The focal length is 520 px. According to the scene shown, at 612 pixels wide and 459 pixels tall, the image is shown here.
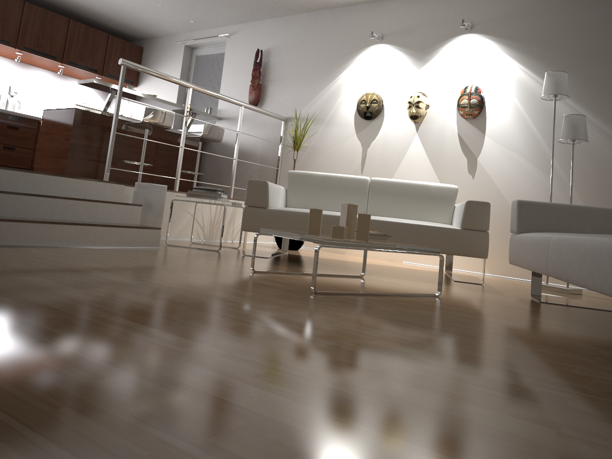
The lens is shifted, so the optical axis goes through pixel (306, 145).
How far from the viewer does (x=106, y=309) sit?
1583mm

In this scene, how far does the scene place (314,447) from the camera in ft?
2.57

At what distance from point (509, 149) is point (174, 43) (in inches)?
200

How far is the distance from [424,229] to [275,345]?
8.17ft

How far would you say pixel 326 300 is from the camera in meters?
2.20

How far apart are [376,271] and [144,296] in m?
2.28

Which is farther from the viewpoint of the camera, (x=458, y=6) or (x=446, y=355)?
(x=458, y=6)

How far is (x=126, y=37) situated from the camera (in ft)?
26.8

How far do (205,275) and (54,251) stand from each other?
949mm

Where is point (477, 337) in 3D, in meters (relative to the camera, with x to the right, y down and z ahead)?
(0.58, 0.64, 1.75)

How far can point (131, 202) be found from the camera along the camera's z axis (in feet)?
14.7

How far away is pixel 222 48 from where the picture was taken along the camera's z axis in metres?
7.33

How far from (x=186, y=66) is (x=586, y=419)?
7196mm

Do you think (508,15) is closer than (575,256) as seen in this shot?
No

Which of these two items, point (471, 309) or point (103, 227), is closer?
point (471, 309)

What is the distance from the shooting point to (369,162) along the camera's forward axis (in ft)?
18.2

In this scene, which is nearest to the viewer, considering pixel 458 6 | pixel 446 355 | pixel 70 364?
pixel 70 364

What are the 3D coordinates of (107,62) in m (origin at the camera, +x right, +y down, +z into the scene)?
(-2.89, -1.22, 7.64)

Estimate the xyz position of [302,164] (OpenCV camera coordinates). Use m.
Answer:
(-0.04, 0.22, 6.04)

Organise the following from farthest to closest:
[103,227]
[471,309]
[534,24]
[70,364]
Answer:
[534,24]
[103,227]
[471,309]
[70,364]

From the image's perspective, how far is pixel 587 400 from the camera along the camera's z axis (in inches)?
46.3

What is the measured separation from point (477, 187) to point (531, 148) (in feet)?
1.94

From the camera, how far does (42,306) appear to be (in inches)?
60.0
